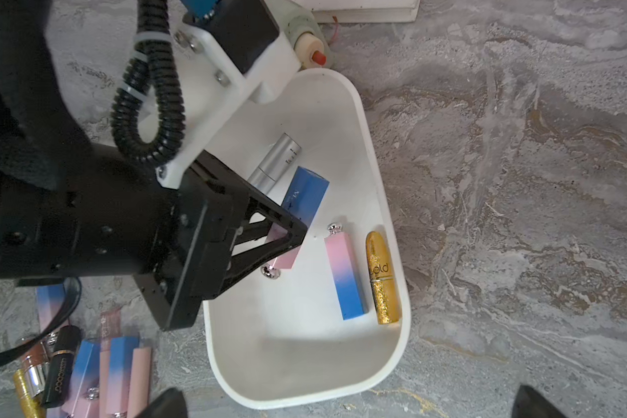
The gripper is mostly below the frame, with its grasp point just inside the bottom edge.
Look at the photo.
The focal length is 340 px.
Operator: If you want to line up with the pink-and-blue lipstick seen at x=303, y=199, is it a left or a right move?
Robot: left
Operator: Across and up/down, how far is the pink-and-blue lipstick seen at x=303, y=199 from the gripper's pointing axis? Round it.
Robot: left by 2in, then down by 1in
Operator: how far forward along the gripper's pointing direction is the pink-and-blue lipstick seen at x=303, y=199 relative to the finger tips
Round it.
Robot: 7in
